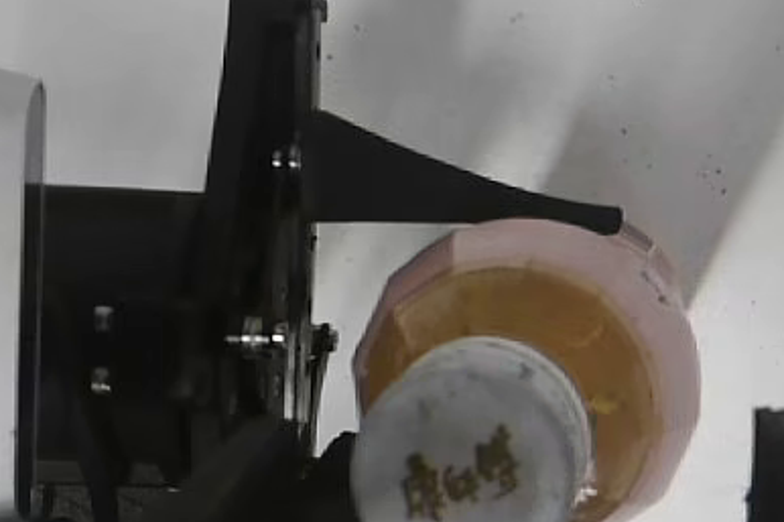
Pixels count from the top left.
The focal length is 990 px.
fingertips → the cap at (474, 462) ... 0.3 in.
